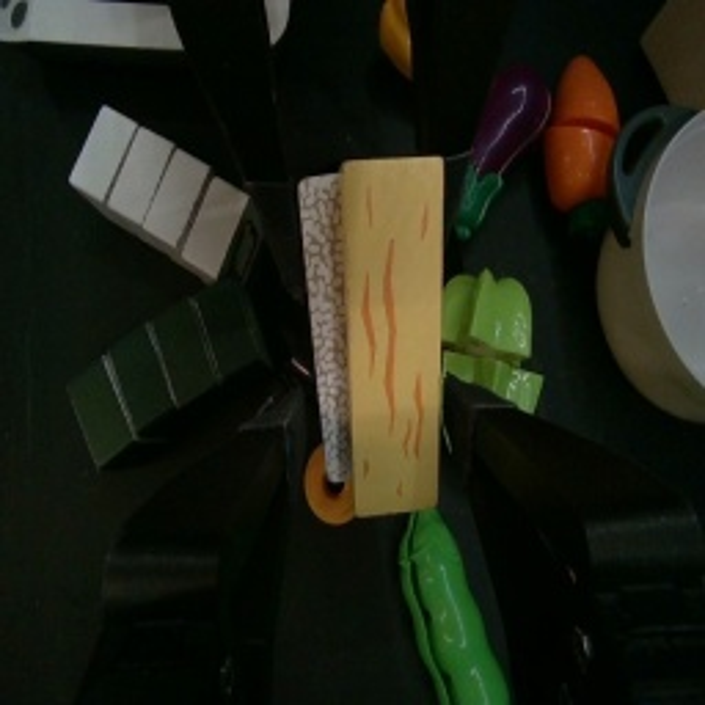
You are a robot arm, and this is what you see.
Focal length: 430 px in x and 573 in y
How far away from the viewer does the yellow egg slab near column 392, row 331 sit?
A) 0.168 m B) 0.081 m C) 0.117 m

C

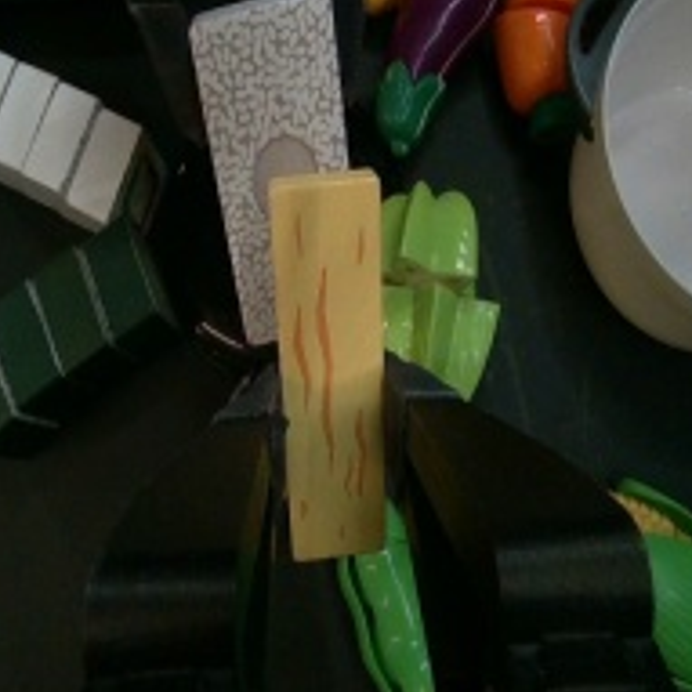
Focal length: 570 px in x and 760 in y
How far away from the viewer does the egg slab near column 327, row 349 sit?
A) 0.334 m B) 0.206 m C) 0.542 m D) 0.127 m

D

